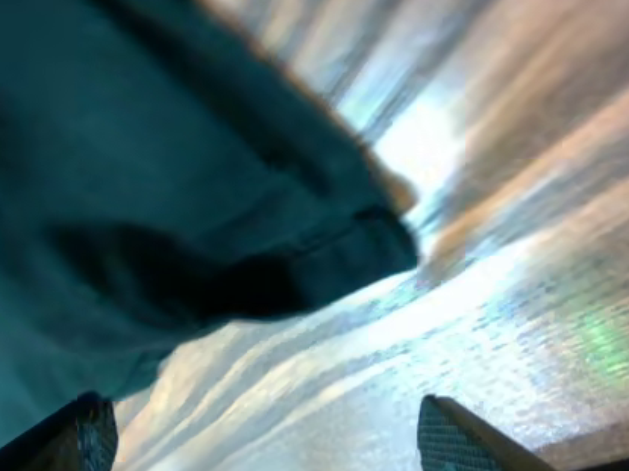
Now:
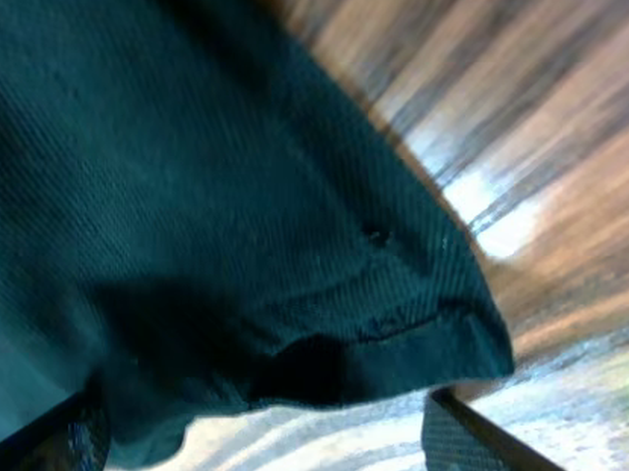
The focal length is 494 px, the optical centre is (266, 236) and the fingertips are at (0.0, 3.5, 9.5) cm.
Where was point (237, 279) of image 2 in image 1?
[169, 215]
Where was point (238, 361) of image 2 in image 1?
[186, 288]
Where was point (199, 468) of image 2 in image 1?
[182, 411]
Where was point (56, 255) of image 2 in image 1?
[19, 208]
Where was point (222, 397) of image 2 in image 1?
[179, 321]
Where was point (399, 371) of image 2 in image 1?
[328, 278]
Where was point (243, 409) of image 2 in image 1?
[197, 328]
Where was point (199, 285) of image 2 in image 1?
[141, 224]
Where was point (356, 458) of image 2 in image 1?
[315, 380]
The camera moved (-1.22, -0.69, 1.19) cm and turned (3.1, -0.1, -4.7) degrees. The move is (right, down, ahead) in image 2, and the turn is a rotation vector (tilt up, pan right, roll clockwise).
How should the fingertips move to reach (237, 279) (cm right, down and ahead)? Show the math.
Match in image 1: (169, 215)
Lens distortion: small
With the camera's turn undone = (169, 215) rotated by (-3.1, 0.1, 4.7) degrees = (171, 234)
Disparity in x = 171 - 237 = -66 px
Pixels from centre = 171 - 266 = -95 px
Depth = (focal length · move right - pixels from centre · move ahead) / disparity = (494 · (-1.22) - (-95) · 1.19) / (-66) = (-602.68 - (-113.05)) / (-66) = -489.63 / (-66) = 7.4 cm
Right of the camera = (x - centre x) · depth / focal length = (237 - 266) · 7.4 / 494 = -0.4 cm
Down from the camera = (y - centre y) · depth / focal length = (279 - 236) · 7.4 / 494 = 0.6 cm
Offset = (right, down, depth) - fingertips = (-0.4, 0.6, 7.4) - (0.0, 3.5, 9.5) = (-0.4, -2.9, -2.1) cm
Is that point where the fingertips would close? no
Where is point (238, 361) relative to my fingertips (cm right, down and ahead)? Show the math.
Match in image 1: (186, 288)
Lens distortion: small
With the camera's turn undone = (186, 288) rotated by (-3.1, 0.1, 4.7) degrees = (181, 308)
Disparity in x = 181 - 238 = -57 px
Pixels from centre = 181 - 266 = -85 px
Depth = (focal length · move right - pixels from centre · move ahead) / disparity = (494 · (-1.22) - (-85) · 1.19) / (-57) = (-602.68 - (-101.15)) / (-57) = -501.53 / (-57) = 8.8 cm
Right of the camera = (x - centre x) · depth / focal length = (238 - 266) · 8.8 / 494 = -0.5 cm
Down from the camera = (y - centre y) · depth / focal length = (361 - 236) · 8.8 / 494 = 2.2 cm
Offset = (right, down, depth) - fingertips = (-0.5, 2.2, 8.8) - (0.0, 3.5, 9.5) = (-0.5, -1.3, -0.7) cm
Is that point where the fingertips would close? maybe
